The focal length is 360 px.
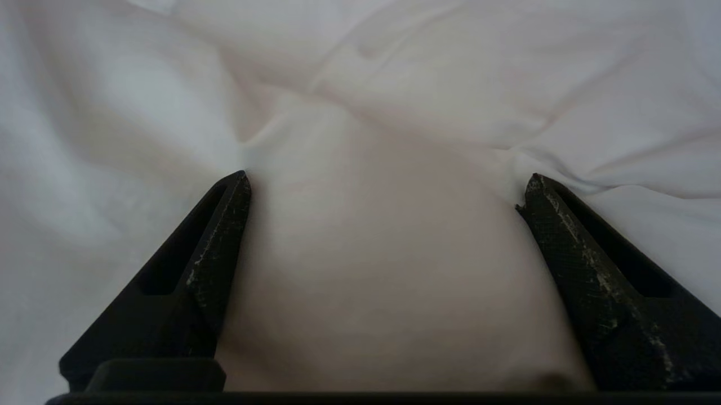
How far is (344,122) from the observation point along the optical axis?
15.5 cm

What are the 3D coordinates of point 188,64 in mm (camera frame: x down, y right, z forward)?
(-55, -69, 144)

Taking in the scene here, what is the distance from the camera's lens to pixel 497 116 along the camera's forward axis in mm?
157

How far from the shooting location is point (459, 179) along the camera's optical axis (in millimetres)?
149

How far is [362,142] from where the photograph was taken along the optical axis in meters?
0.152

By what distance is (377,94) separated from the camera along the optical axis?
0.171 m

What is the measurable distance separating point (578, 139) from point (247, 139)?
0.133 metres

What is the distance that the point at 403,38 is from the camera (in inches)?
7.03

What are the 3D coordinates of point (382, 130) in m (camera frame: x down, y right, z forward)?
(-0.032, 0.009, 0.160)

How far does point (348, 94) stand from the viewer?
17.2 cm

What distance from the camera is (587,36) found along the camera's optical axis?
0.174 meters

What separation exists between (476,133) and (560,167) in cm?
3.6

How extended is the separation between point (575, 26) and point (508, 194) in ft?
0.322

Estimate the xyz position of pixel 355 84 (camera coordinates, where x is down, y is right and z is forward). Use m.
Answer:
(-0.057, -0.003, 0.173)

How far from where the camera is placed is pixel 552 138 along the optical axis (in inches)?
5.89

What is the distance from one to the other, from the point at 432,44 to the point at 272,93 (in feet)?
0.266
